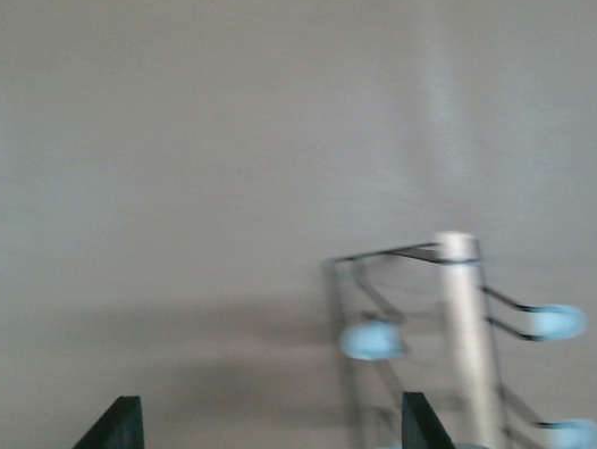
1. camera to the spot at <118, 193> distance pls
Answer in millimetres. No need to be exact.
418mm.
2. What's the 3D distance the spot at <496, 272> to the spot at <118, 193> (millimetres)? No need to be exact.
358mm.
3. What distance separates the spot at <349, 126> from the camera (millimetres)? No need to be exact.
407mm.
